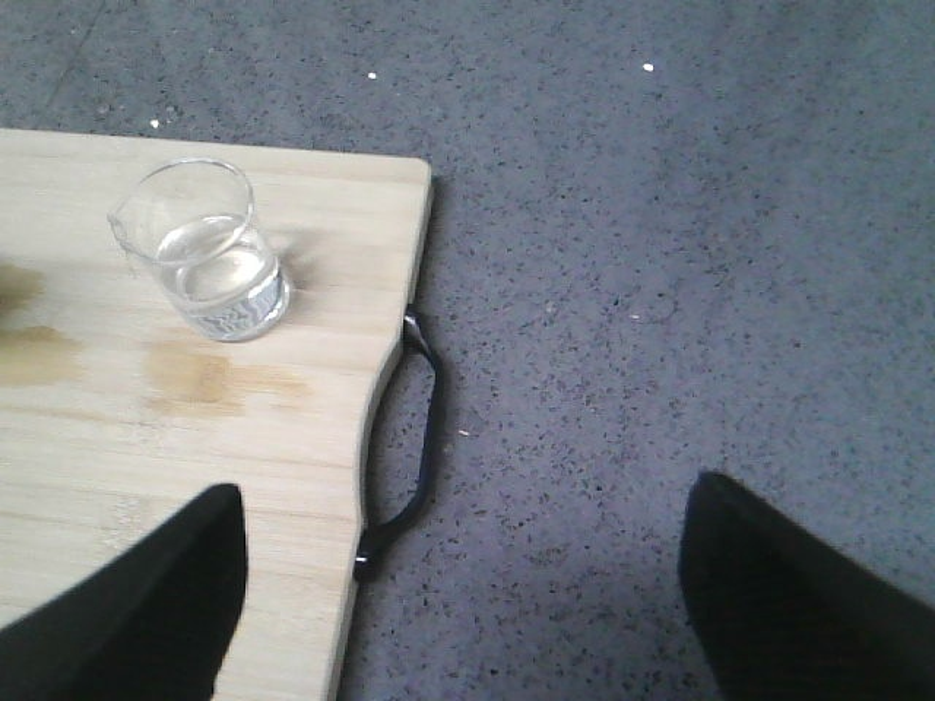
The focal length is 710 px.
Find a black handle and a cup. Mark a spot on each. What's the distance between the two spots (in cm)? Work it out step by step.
Black handle: at (377, 536), depth ≈ 25.7 cm
Cup: at (164, 234), depth ≈ 26.7 cm
Difference across the image ≈ 13.6 cm
Depth difference = 26.7 - 25.7 = 1.0 cm
Straight-line distance = √(difference across the image² + depth difference²) = √(13.6² + 1.0²) = 13.6 cm
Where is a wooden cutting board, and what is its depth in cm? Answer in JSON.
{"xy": [127, 412], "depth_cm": 28.3}
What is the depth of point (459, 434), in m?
0.294
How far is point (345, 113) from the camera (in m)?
0.391
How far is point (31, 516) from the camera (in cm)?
26.3
